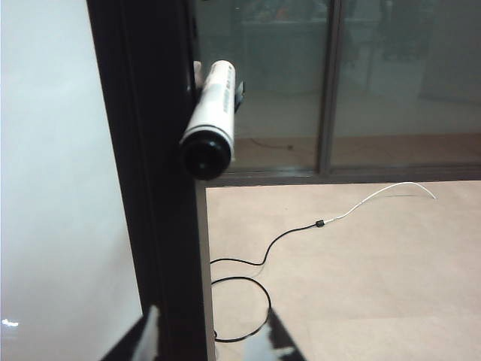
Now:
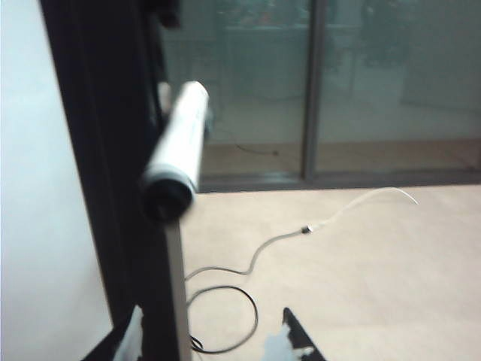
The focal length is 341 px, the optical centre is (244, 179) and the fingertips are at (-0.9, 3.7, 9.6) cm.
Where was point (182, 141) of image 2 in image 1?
[219, 107]
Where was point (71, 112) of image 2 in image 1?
[109, 83]
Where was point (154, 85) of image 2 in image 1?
[190, 55]
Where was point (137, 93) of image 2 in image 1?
[175, 63]
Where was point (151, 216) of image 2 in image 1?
[191, 172]
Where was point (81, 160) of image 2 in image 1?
[117, 129]
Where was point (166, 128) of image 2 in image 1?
[201, 98]
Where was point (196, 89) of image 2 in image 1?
[225, 66]
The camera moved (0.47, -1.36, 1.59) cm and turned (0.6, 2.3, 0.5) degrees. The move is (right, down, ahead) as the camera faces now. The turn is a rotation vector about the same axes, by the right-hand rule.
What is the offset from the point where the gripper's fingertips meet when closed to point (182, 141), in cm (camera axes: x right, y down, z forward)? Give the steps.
In image 1: (219, 107)
Lens distortion: small
Corrected for the turn = (219, 107) rotated by (-0.6, -2.3, -0.5) degrees = (205, 111)
Disparity in y = 111 - 141 = -30 px
Pixels from centre = 111 - 179 = -68 px
Depth = (focal length * move down - pixels from centre * move ahead) / disparity = (341 * (-1.36) - (-68) * 1.59) / (-30) = (-463.76 - (-108.12)) / (-30) = -355.64 / (-30) = 11.9 cm
Right of the camera = (x - centre x) * depth / focal length = (182 - 244) * 11.9 / 341 = -2.2 cm
Down from the camera = (y - centre y) * depth / focal length = (141 - 179) * 11.9 / 341 = -1.3 cm
From the fingertips = (right, down, depth) - fingertips = (-2.2, -1.3, 11.9) - (-0.9, 3.7, 9.6) = (-1.3, -5.0, 2.3) cm
Is that point where the fingertips would close? no
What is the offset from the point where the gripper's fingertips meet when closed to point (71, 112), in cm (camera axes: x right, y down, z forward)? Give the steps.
In image 1: (109, 83)
Lens distortion: small
Corrected for the turn = (109, 83) rotated by (-0.6, -2.3, -0.5) degrees = (92, 87)
Disparity in y = 87 - 112 = -25 px
Pixels from centre = 87 - 179 = -92 px
Depth = (focal length * move down - pixels from centre * move ahead) / disparity = (341 * (-1.36) - (-92) * 1.59) / (-25) = (-463.76 - (-146.28)) / (-25) = -317.48 / (-25) = 12.7 cm
Right of the camera = (x - centre x) * depth / focal length = (71 - 244) * 12.7 / 341 = -6.4 cm
Down from the camera = (y - centre y) * depth / focal length = (112 - 179) * 12.7 / 341 = -2.5 cm
From the fingertips = (right, down, depth) - fingertips = (-6.4, -2.5, 12.7) - (-0.9, 3.7, 9.6) = (-5.5, -6.2, 3.1) cm
Is that point where the fingertips would close? no
